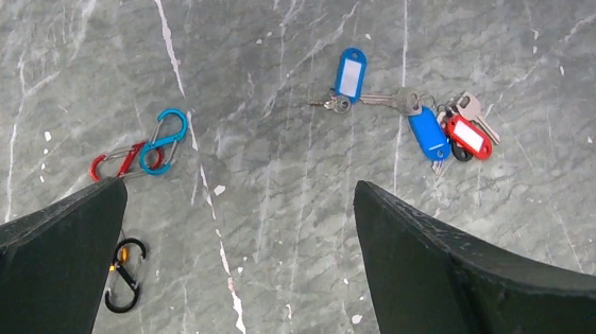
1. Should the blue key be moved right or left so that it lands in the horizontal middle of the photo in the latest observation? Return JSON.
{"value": "left"}
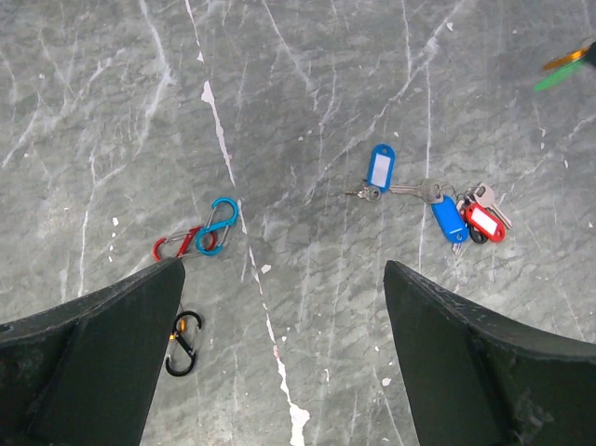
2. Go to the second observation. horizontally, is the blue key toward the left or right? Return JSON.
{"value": "right"}
